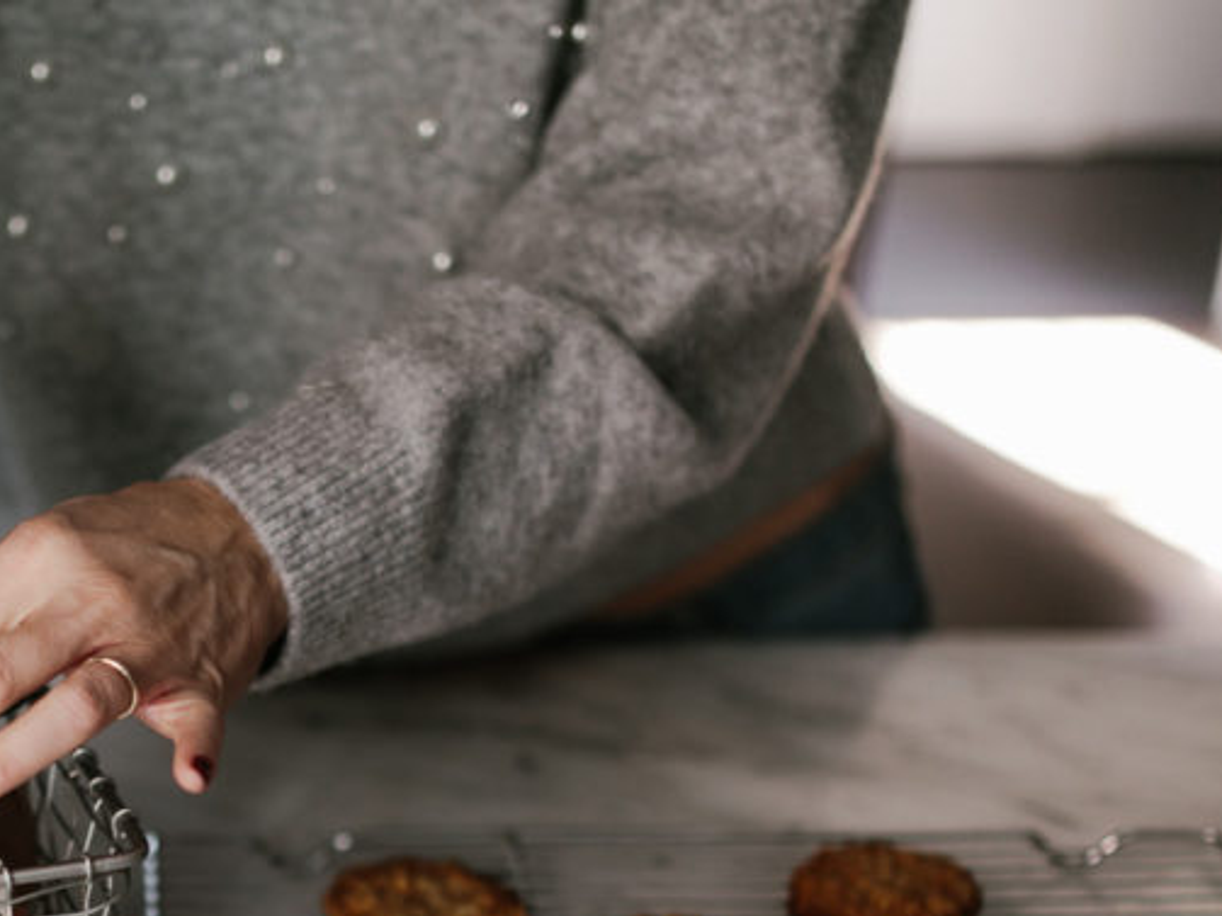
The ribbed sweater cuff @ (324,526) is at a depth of 103.3 cm.
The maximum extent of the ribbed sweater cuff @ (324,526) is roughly 9.5 cm.
